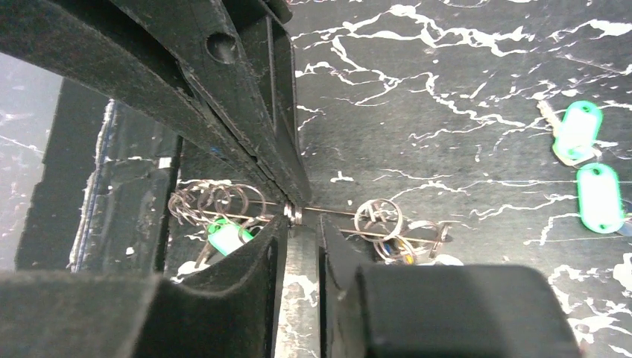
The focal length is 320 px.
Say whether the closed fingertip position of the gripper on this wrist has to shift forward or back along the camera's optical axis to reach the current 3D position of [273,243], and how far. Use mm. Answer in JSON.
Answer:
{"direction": "back", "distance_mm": 32}

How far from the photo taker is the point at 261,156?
121mm

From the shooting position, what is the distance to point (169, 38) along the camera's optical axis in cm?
8.5

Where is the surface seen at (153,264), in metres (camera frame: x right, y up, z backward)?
(-0.124, -0.063, -0.246)

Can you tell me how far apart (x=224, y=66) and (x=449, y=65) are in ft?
0.73

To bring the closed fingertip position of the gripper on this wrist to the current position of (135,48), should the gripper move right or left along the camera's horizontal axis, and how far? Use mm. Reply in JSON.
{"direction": "left", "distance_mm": 41}

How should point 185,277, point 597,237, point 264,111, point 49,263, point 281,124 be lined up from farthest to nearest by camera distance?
point 49,263 → point 597,237 → point 281,124 → point 264,111 → point 185,277

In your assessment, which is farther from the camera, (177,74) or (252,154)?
(252,154)

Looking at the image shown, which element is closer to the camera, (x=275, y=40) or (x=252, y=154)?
(x=252, y=154)

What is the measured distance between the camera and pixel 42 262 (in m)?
0.25

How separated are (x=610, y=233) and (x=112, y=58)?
0.29m

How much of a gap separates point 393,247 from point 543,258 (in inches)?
3.87

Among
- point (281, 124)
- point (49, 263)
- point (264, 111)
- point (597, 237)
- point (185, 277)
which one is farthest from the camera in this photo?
point (49, 263)

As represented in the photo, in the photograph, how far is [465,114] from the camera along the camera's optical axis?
0.25 meters

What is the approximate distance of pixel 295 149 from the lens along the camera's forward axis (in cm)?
14.5

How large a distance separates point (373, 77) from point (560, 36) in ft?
0.50

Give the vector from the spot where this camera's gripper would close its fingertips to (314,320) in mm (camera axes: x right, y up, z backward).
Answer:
(7, -76, -70)

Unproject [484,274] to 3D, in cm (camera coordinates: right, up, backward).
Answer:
(1.8, -1.0, -3.4)

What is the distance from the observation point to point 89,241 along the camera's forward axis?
0.839ft

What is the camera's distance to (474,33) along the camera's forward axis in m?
0.27

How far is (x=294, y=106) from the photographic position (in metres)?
0.15

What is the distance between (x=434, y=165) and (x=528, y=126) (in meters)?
0.08

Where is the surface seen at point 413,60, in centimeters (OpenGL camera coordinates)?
(8.0, 10.1, -26.5)

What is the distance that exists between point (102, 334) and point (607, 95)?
325 millimetres

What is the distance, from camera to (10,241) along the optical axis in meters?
0.26

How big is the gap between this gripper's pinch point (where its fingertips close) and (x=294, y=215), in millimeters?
4
